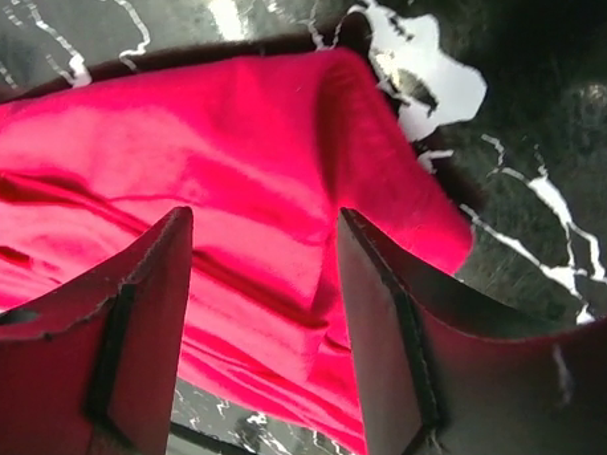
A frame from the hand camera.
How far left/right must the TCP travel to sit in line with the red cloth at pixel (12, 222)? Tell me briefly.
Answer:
About 12.0 centimeters left, I think.
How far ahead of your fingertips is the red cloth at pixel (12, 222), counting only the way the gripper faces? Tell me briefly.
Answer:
5.2 centimeters or so.
